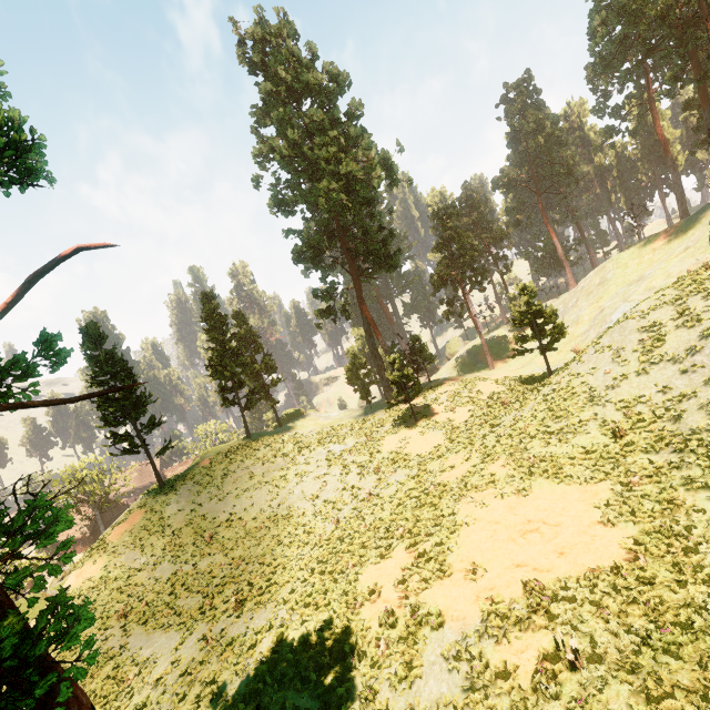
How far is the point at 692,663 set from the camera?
6762mm

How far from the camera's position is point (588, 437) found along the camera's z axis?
15648 mm

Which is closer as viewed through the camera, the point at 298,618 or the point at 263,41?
the point at 298,618

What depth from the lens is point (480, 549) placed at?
1293cm

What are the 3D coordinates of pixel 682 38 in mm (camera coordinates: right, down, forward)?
(36735, -35492, 39781)

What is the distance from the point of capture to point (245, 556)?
2331cm

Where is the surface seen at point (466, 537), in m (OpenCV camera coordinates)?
(4.36, 7.13, 13.88)

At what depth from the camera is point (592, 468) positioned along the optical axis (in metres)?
14.0

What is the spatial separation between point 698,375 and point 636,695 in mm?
12611

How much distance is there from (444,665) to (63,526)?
1013 centimetres

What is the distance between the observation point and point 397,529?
54.6 ft

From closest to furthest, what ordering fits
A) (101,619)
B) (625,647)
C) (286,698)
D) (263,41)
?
(625,647) < (286,698) < (101,619) < (263,41)

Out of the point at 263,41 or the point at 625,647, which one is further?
the point at 263,41

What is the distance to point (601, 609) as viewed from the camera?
849 cm

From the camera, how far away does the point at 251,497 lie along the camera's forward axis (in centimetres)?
2912

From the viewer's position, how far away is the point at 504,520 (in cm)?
1377

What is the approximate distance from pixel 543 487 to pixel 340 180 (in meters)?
31.4

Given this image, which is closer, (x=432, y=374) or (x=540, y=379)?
(x=540, y=379)

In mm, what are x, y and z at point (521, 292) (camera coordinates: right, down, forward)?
(14109, -5297, 30000)

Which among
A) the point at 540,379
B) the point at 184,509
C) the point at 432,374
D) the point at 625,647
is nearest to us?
the point at 625,647

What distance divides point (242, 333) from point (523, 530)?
3952 centimetres

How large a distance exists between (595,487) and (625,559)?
353cm

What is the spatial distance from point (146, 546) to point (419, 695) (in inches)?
1021
